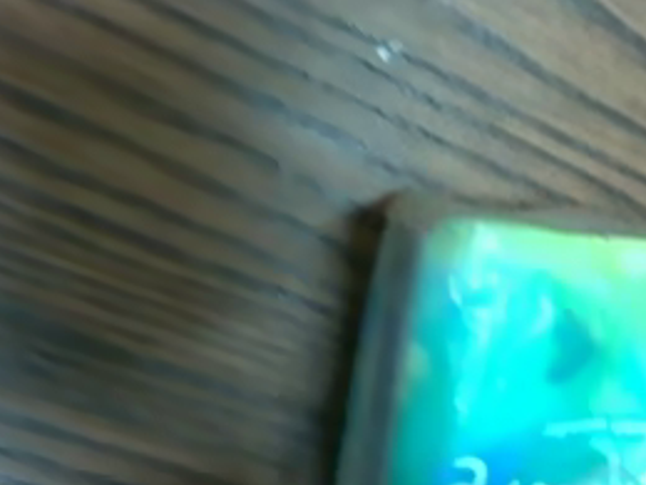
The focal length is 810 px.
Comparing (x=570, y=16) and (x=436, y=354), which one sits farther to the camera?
(x=570, y=16)

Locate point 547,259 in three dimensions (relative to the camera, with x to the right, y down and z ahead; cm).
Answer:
(2.6, 0.2, 8.9)

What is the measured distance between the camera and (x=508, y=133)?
0.375 feet

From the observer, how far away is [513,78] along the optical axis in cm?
11.3

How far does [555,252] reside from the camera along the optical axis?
3.53 inches

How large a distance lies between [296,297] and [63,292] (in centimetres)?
3.0

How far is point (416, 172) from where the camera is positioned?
11.3 centimetres

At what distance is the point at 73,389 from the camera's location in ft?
0.357

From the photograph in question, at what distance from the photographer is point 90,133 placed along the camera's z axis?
0.346ft

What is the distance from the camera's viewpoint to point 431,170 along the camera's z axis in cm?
11.3

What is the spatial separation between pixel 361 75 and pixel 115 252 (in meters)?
0.040

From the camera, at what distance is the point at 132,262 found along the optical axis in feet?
0.355

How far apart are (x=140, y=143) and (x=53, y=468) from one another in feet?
0.145

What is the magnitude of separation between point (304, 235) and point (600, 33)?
0.171 feet

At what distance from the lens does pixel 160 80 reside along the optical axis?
0.347 feet

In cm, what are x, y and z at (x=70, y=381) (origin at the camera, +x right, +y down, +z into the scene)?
(-3.2, 1.8, 10.9)

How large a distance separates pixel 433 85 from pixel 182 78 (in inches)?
1.31

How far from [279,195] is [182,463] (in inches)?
1.54

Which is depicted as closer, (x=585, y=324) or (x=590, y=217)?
(x=585, y=324)

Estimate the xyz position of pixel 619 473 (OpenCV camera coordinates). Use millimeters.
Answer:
(36, 28, 92)
